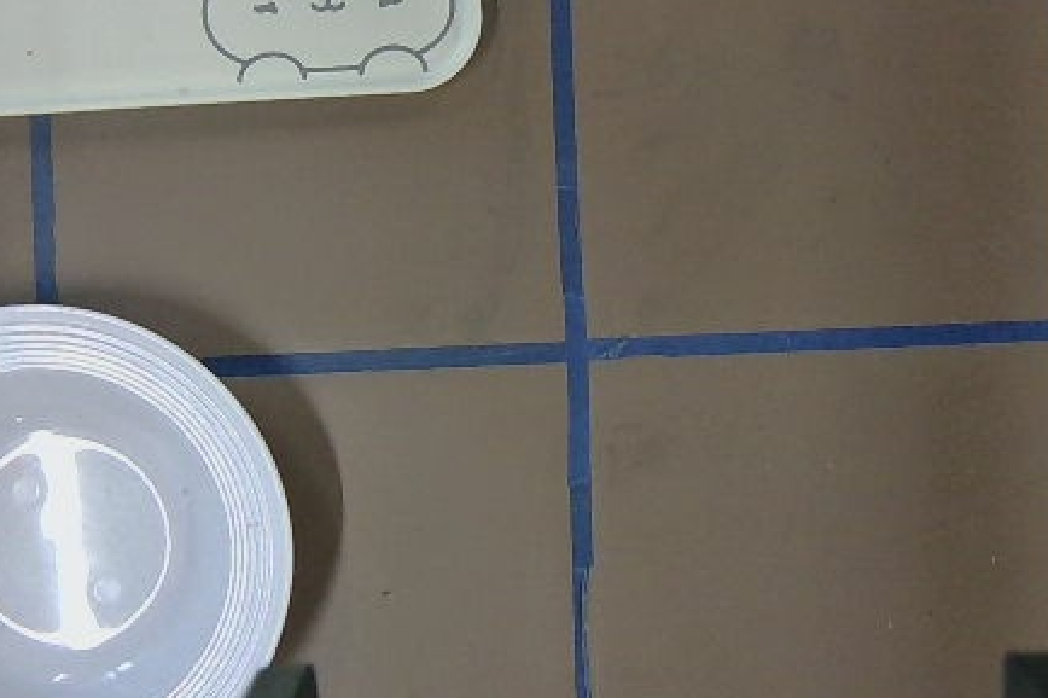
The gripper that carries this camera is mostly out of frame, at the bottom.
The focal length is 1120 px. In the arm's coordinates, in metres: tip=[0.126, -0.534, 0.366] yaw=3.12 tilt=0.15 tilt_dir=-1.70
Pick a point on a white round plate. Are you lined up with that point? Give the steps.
White round plate: pixel (42, 522)
Spot straight below the gripper: (588, 443)
Gap right in the image ≈ -0.254 m
Gap up in the image ≈ -0.031 m
Image right, in the arm's axes = (cos(yaw), sin(yaw)) = (cos(3.12), sin(3.12)) = (-1.000, 0.022)
Image up, in the arm's axes = (-sin(yaw), cos(yaw)) = (-0.022, -1.000)
Move = gap right · image right + gap up · image up = -0.254 · (-1.000, 0.022) + (-0.031) · (-0.022, -1.000) = (0.255, 0.025) m
Target = tip + move = (0.126, -0.534) + (0.255, 0.025) = (0.381, -0.509) m
Distance to move = √(0.255² + 0.025²) = 0.256 m
Lined up (within 0.02 m)? 0.256 ≥ 0.02, so no
